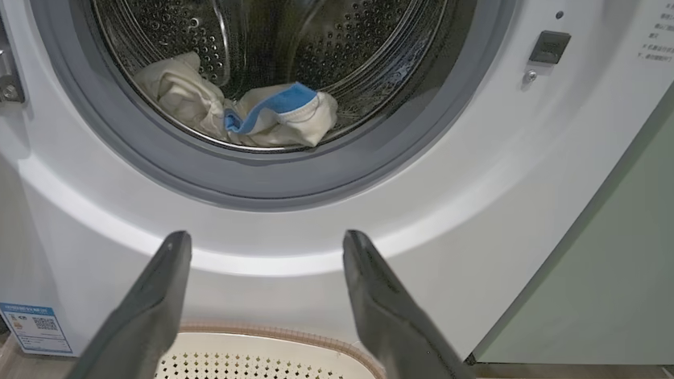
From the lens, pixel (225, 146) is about 0.388 m away.
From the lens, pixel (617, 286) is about 0.473 m away.
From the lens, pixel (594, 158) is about 0.349 m away.
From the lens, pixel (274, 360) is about 0.465 m away.
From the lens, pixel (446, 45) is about 0.312 m away.
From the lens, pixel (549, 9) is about 0.282 m away.
